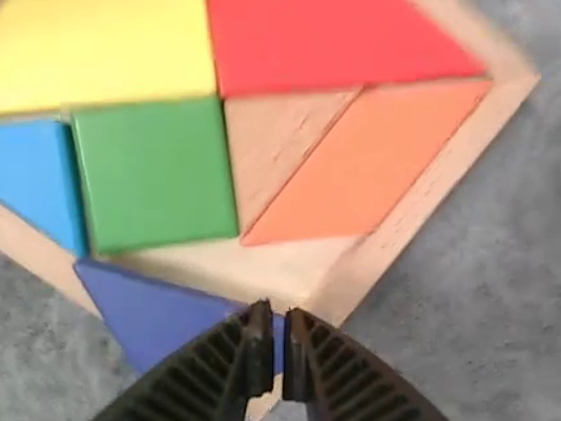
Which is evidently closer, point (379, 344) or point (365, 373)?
point (365, 373)

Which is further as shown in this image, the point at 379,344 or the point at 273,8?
the point at 379,344

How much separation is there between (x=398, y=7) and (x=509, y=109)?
0.129 feet

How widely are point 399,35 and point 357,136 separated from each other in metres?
0.03

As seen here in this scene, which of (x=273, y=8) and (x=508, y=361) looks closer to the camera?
(x=273, y=8)

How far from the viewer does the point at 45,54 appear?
0.466ft

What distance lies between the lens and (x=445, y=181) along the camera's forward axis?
6.04 inches

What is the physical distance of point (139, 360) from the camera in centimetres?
14.3

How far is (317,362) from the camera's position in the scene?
11.0cm

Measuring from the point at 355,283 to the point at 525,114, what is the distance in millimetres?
67

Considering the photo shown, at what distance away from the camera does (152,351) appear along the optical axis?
0.14m

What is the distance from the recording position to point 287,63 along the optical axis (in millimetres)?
145

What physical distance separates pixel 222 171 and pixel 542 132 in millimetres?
89

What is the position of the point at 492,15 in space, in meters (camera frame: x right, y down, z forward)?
(0.057, -0.052, 0.158)

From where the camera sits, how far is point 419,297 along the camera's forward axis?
0.17 m

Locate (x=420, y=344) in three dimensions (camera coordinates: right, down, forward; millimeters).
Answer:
(40, 39, 169)

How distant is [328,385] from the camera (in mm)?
103

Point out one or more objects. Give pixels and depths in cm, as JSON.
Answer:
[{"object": "green square", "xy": [152, 168], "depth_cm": 14.7}, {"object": "wooden tray", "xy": [518, 81], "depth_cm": 15.2}, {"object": "red triangle", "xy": [298, 4], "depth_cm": 14.3}, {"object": "yellow triangle", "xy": [101, 17], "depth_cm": 14.2}, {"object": "purple triangle", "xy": [154, 305], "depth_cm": 14.2}, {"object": "blue triangle", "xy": [4, 162], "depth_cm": 14.6}]
